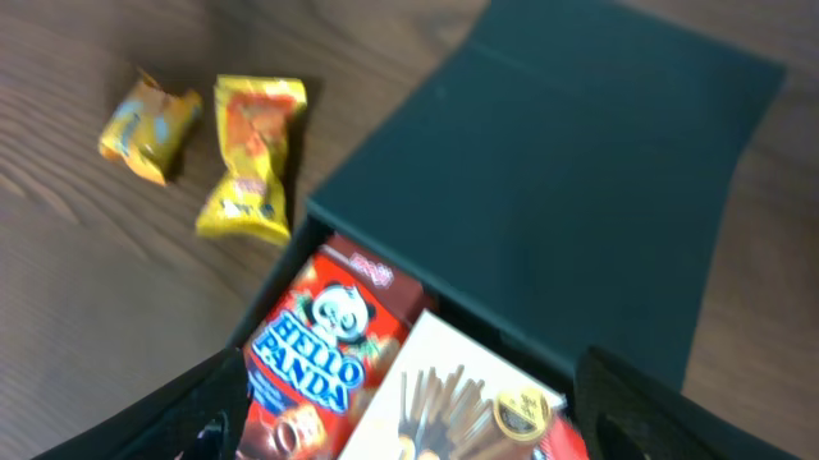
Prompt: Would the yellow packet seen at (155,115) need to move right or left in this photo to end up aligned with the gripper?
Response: right

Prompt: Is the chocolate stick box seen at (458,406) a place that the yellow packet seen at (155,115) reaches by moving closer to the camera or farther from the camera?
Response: closer

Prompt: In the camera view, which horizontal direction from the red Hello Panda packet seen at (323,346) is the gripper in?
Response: right

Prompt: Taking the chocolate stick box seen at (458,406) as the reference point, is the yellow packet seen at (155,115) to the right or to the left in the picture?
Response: left

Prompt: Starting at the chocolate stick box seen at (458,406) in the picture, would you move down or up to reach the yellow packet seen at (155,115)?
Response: up

